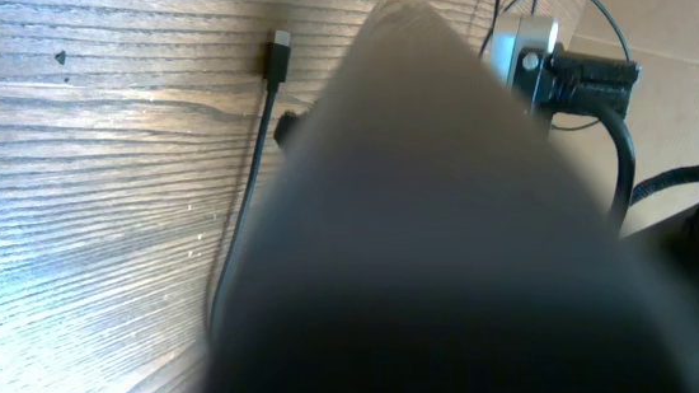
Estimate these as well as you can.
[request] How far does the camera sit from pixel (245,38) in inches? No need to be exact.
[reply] 8
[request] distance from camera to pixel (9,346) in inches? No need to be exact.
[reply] 7
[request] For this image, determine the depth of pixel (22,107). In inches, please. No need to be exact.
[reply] 6
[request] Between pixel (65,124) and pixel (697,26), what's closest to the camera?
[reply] pixel (65,124)
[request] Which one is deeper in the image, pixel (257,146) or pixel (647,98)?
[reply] pixel (647,98)
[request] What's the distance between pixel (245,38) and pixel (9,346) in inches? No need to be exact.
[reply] 7
